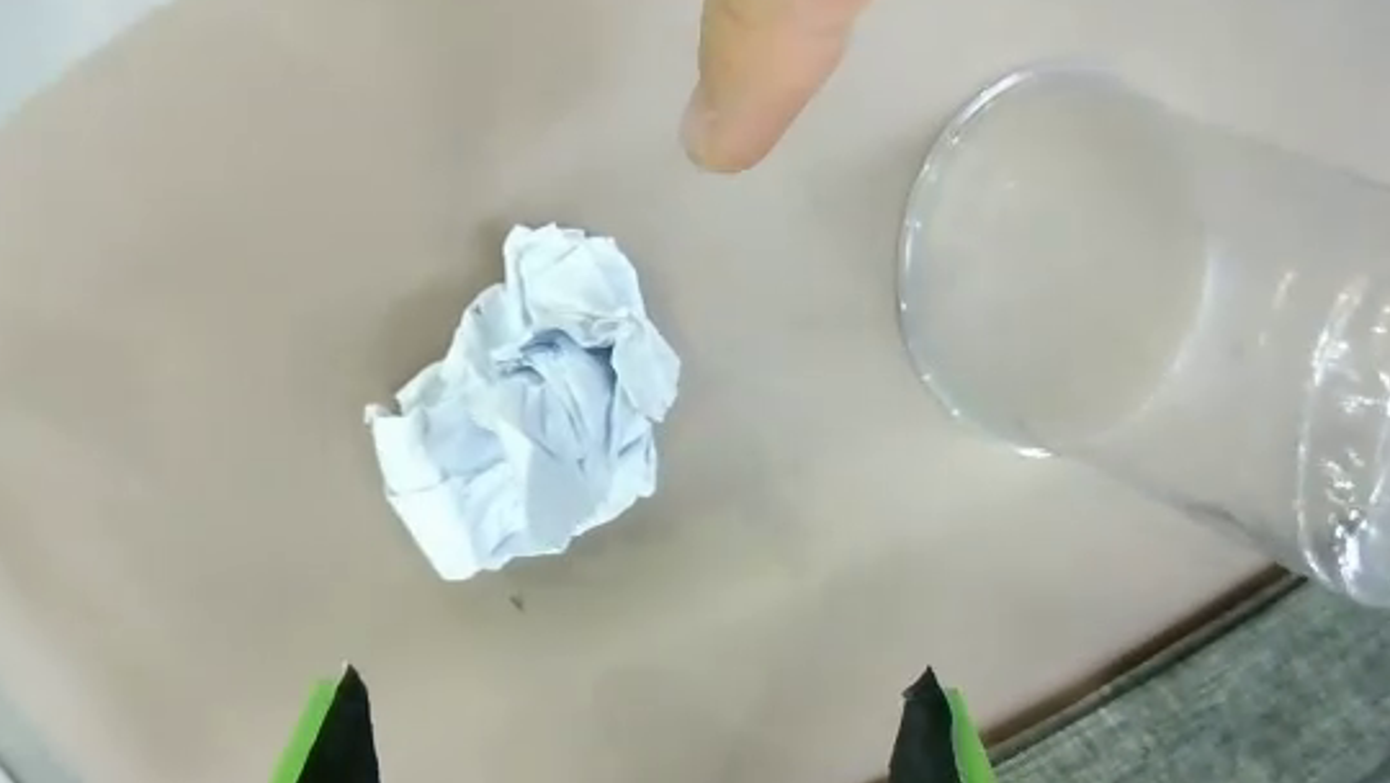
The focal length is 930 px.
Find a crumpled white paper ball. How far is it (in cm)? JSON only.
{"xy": [526, 433], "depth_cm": 14.9}
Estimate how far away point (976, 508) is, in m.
0.206
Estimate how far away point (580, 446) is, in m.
0.153
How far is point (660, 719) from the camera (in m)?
0.219
